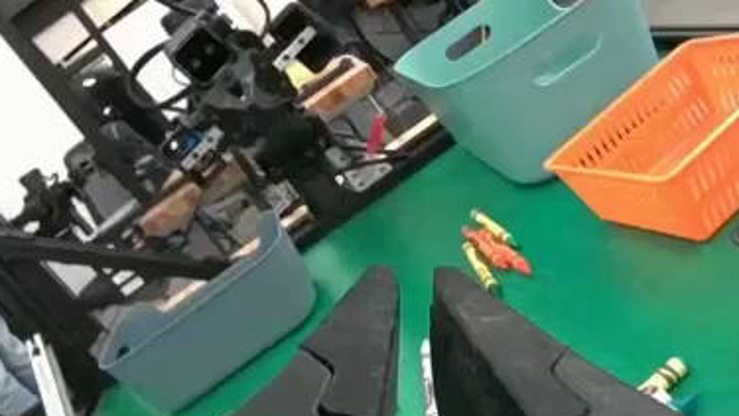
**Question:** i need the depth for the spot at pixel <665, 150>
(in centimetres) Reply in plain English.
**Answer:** The distance between the lens and the spot at pixel <665, 150> is 45.4 centimetres.

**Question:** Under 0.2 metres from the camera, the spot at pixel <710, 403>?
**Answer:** No

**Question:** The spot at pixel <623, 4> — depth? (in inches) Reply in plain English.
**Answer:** From the viewpoint of this photo, the spot at pixel <623, 4> is 19.4 inches away.

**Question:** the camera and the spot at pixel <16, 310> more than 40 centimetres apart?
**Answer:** Yes

